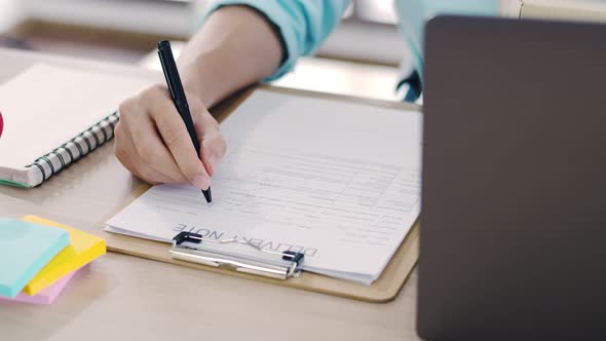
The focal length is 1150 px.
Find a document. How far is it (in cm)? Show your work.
Location: (301, 186)
Opposite edges: (110, 220), (418, 171)
Size in the image = √((418 − 110)² + (220 − 171)²) = 312 px
Physical size ≈ 26.1 cm
Distance = focal length × physical size / size in the image = 1150 × 26.1 / 312 = 96.2 cm
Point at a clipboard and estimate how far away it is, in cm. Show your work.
Location: (305, 279)
Opposite edges: (114, 212), (416, 252)
Size in the image = √((416 − 114)² + (252 − 212)²) = 305 px
Physical size ≈ 22.8 cm
Distance = focal length × physical size / size in the image = 1150 × 22.8 / 305 = 86.0 cm
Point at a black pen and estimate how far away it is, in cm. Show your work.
Location: (179, 100)
Opposite edges: (160, 42), (212, 202)
Size in the image = √((212 − 160)² + (202 − 42)²) = 168 px
Physical size ≈ 14.1 cm
Distance = focal length × physical size / size in the image = 1150 × 14.1 / 168 = 96.5 cm
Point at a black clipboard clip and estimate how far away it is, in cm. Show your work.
Location: (236, 256)
Opposite edges: (173, 244), (300, 267)
Size in the image = √((300 − 173)² + (267 − 244)²) = 129 px
Physical size ≈ 9.8 cm
Distance = focal length × physical size / size in the image = 1150 × 9.8 / 129 = 87.4 cm
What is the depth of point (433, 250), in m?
0.744
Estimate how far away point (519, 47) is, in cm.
68.2
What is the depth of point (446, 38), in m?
0.686
